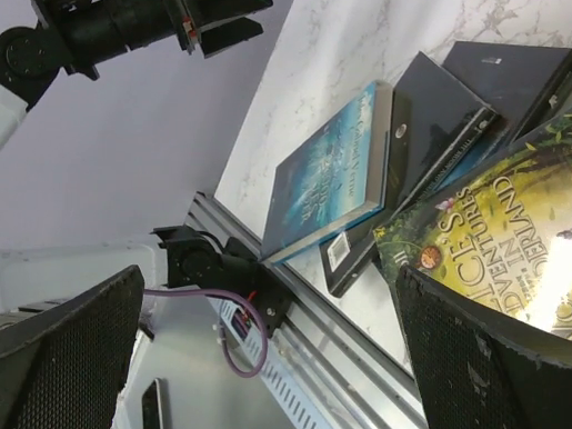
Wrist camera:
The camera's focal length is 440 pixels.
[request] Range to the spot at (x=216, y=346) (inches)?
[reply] The distance between the lens and the spot at (x=216, y=346) is 27 in.
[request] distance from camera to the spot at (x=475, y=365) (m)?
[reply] The spot at (x=475, y=365) appears at a camera distance of 0.09 m.
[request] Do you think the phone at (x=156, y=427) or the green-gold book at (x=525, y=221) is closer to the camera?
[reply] Comparing the phone at (x=156, y=427) with the green-gold book at (x=525, y=221), the nearer to the camera is the green-gold book.
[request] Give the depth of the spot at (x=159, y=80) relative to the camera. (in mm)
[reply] The spot at (x=159, y=80) appears at a camera distance of 780 mm.
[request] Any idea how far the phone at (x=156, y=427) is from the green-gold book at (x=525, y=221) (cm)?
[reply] Measured in 3D, the distance from the phone at (x=156, y=427) to the green-gold book at (x=525, y=221) is 71 cm.
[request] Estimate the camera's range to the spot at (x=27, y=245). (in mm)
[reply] The spot at (x=27, y=245) has a depth from the camera of 763 mm.
